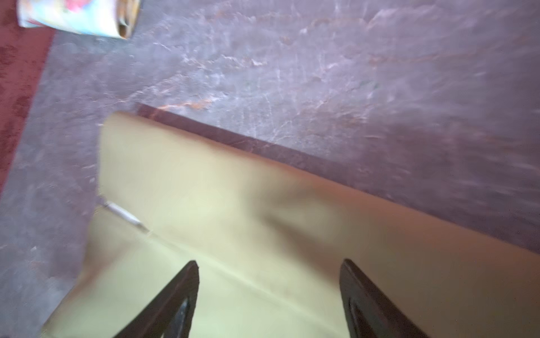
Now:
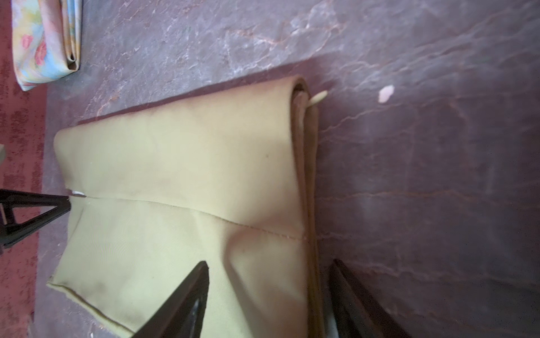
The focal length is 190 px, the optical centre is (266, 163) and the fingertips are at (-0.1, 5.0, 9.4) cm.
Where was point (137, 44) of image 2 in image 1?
[263, 58]
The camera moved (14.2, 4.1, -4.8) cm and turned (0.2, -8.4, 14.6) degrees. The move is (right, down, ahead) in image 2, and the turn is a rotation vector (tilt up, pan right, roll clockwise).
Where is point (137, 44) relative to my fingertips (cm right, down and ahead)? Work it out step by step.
In image 1: (263, 58)
Lens distortion: small
Without the rotation = (263, 58) rotated by (-0.2, 8.4, -14.6) degrees = (264, 60)
Parallax in x = 264 - 137 = 127 px
Pixels from centre = 264 - 266 = -2 px
Depth = (focal length * move right - pixels from centre * move ahead) / parallax = (190 * 14.2 - (-2) * (-4.8)) / 127 = (2698 - 9.6) / 127 = 2688.4 / 127 = 21.2 cm
Right of the camera ≈ -14.4 cm
Down from the camera ≈ -12.5 cm
From the fingertips = (right, down, depth) - fingertips = (-14.4, -12.5, 21.2) - (-0.1, 5.0, 9.4) = (-14.3, -17.5, 11.8) cm
Would closing now pinch that exact spot? no
